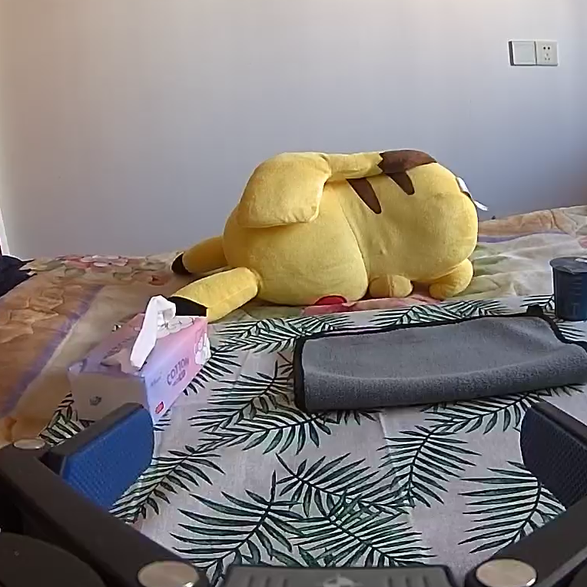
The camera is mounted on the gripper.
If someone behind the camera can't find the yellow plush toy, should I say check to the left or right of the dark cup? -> left
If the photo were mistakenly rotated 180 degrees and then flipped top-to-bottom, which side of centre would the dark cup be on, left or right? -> left
